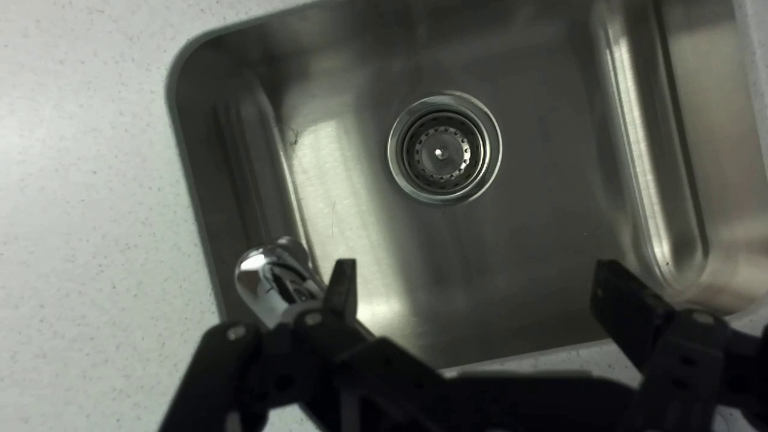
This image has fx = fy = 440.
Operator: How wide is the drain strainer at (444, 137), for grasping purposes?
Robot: About 11.4 centimeters across.
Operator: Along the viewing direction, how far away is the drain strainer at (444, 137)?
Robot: It's about 46.4 centimeters away.
